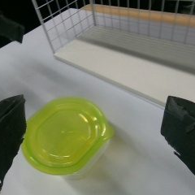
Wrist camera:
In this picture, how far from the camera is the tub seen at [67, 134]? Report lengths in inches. That's 8.2 inches.
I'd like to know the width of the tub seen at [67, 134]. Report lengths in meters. Approximately 0.100 meters.
